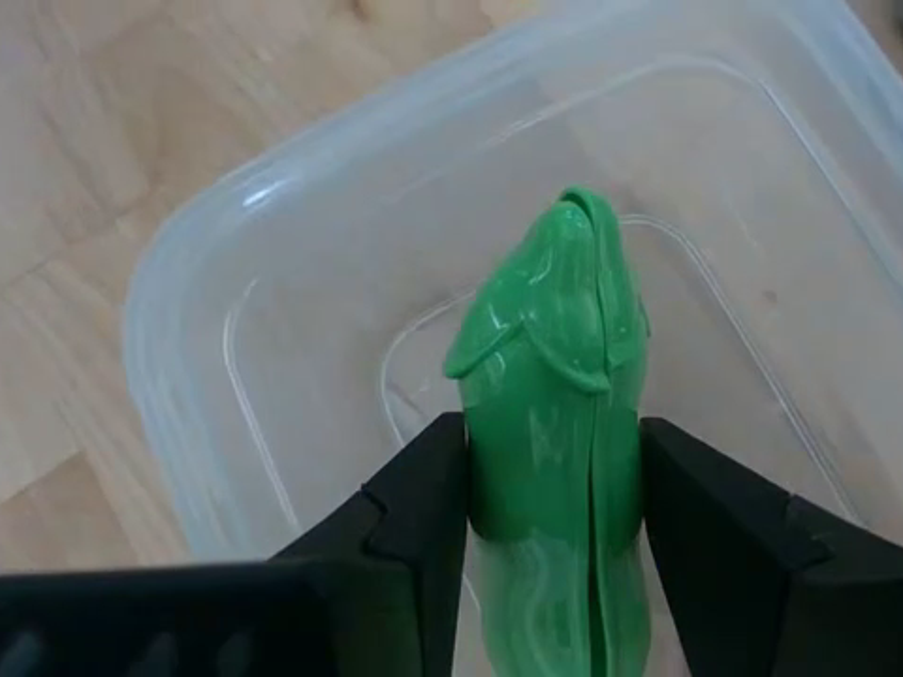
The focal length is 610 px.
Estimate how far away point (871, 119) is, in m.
0.135
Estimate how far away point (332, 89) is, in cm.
14.3
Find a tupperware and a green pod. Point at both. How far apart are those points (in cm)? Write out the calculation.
Tupperware: at (187, 339), depth ≈ 13.9 cm
Green pod: at (552, 424), depth ≈ 8.9 cm
Gap across the image ≈ 8.1 cm
Depth gap = 13.9 − 8.9 = 5.0 cm
Straight-line distance = √(gap across the image² + depth gap²) = √(8.1² + 5.0²) = 9.5 cm
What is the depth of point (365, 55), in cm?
14.4
